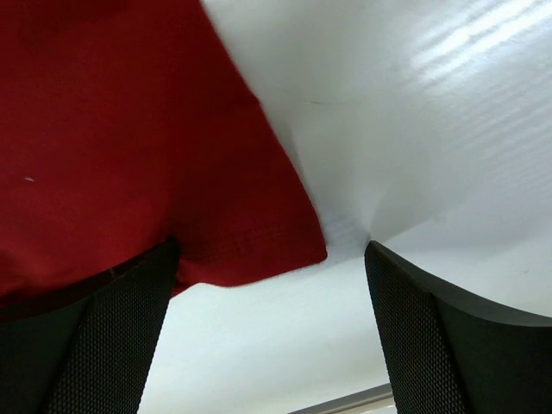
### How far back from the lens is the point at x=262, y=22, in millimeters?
roughly 97 millimeters

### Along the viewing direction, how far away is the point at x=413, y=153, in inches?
roughly 4.8 inches

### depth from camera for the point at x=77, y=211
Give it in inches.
roughly 5.3 inches

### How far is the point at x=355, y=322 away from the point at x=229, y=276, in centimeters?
roughly 7.5 centimeters

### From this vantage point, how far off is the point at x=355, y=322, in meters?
roughly 0.183 meters

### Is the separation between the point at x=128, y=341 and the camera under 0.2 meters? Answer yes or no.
yes

